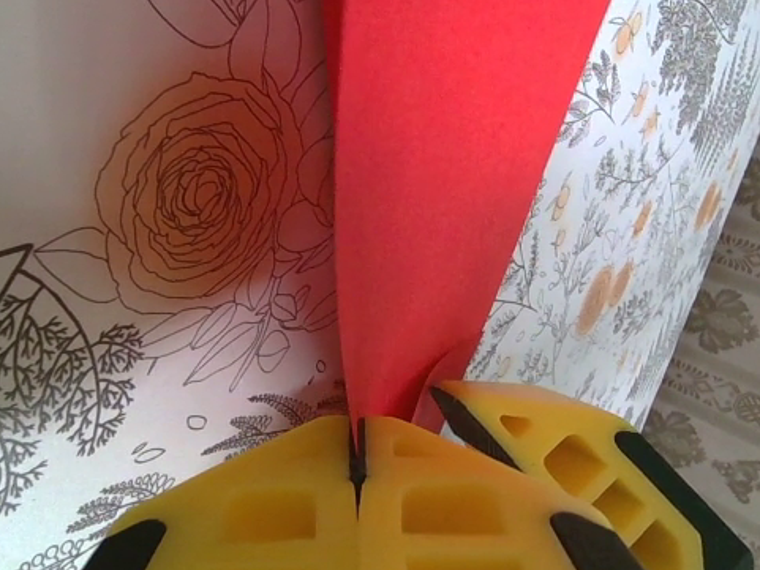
Prompt: how much do we translate the arm in the plane normal to the approach direction to target the large orange rose at pixel (198, 182)
Response: Left by 2.6 cm, up by 3.4 cm

Prompt: How far must you still advance to be level with the large orange rose at pixel (198, 182)?
Response: ~2.3 cm

